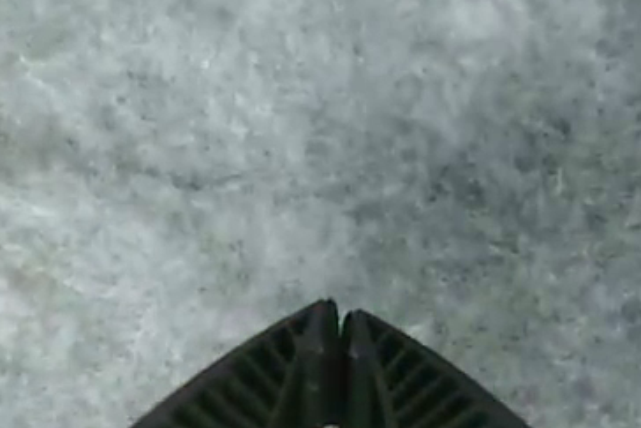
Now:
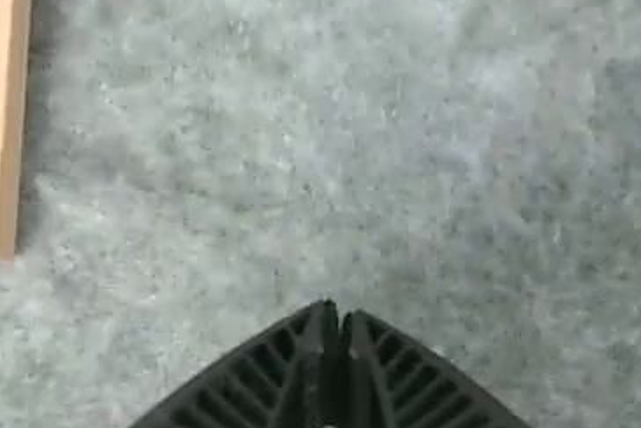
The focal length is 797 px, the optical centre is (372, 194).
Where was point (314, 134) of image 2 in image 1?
[269, 91]
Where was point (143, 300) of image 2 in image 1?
[103, 290]
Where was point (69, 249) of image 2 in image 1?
[17, 244]
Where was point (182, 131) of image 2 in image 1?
[118, 101]
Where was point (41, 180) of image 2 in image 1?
out of view
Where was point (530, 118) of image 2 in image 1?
[525, 49]
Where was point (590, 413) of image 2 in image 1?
[599, 374]
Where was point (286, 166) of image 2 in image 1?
[240, 131]
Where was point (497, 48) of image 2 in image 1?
out of view
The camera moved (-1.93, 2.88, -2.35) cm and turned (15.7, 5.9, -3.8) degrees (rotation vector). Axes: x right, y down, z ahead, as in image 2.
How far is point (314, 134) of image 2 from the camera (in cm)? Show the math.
Match in image 1: (269, 91)
Lens distortion: small
With the camera's turn undone = (269, 91) rotated by (-15.7, -5.9, 3.8) degrees = (183, 301)
Parallax in y = 301 - 134 = 167 px
Pixels from centre = 301 - 194 = 107 px
Depth = (focal length × move down - pixels from centre × move ahead) / parallax = (797 × 2.88 - 107 × (-2.35)) / 167 = (2295.36 - (-251.45)) / 167 = 2546.81 / 167 = 15.3 cm
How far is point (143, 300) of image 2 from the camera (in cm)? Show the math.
Match in image 1: (103, 290)
Lens distortion: small
With the camera's turn undone = (103, 290) rotated by (-15.7, -5.9, 3.8) degrees = (-31, 511)
Parallax in y = 511 - 300 = 211 px
Pixels from centre = 511 - 194 = 317 px
Depth = (focal length × move down - pixels from centre × move ahead) / parallax = (797 × 2.88 - 317 × (-2.35)) / 211 = (2295.36 - (-744.95)) / 211 = 3040.31 / 211 = 14.4 cm
